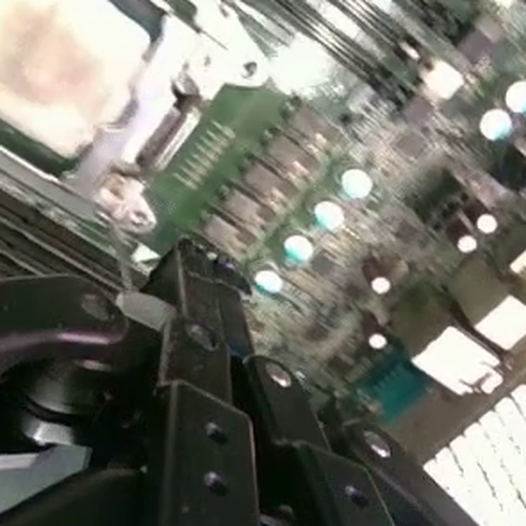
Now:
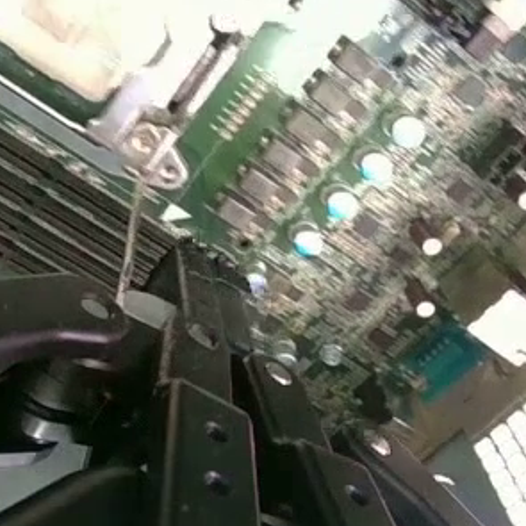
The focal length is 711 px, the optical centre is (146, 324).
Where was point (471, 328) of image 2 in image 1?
[416, 361]
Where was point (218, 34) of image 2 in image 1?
[180, 96]
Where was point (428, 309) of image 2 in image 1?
[379, 341]
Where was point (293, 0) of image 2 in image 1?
[248, 66]
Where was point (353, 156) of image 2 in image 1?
[308, 202]
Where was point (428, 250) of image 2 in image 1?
[377, 288]
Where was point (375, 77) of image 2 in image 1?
[324, 132]
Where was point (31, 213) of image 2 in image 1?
[12, 254]
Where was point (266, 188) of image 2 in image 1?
[228, 232]
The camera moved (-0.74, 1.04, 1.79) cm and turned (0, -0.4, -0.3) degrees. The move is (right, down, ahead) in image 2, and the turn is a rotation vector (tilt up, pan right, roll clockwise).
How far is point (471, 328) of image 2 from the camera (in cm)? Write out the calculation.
Match in image 1: (416, 361)
Lens distortion: small
Without the rotation = (416, 361) rotated by (0, 0.4, 0.3) degrees = (421, 363)
Disparity in x = 421 − 471 = -50 px
Pixels from centre = 421 − 146 = 275 px
Depth = (focal length × move right − pixels from centre × move ahead) ÷ disparity = (711 × (-0.74) − 275 × 1.79) ÷ (-50) = (-526.14 − 492.25) ÷ (-50) = -1018.39 ÷ (-50) = 20.4 cm
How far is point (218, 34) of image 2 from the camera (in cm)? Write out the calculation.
Match in image 1: (180, 96)
Lens distortion: small
Without the rotation = (180, 96) rotated by (0, 0.4, 0.3) degrees = (186, 96)
Disparity in y = 96 − 34 = 62 px
Pixels from centre = 96 − 324 = -228 px
Depth = (focal length × move down − pixels from centre × move ahead) ÷ disparity = (711 × 1.04 − (-228) × 1.79) ÷ 62 = (739.44 − (-408.12)) ÷ 62 = 1147.56 ÷ 62 = 18.5 cm
